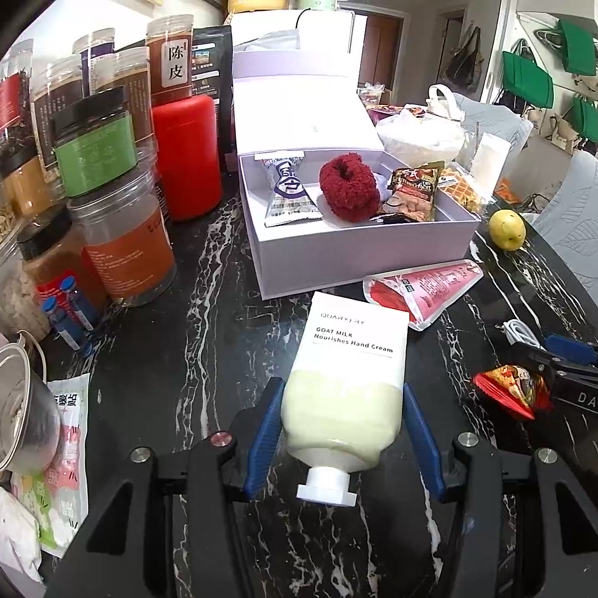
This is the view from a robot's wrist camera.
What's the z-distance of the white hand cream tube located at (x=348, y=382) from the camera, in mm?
The depth is 114 millimeters.
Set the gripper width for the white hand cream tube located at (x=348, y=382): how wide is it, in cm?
It measures about 5 centimeters.
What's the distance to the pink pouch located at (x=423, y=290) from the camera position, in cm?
Its depth is about 25 centimeters.
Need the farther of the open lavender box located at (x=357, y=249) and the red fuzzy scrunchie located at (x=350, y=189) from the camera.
The red fuzzy scrunchie is further.
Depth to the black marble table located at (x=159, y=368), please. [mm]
The black marble table located at (x=159, y=368) sits about 177 millimeters away.
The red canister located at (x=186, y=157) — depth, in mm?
I'd say 250 millimeters.
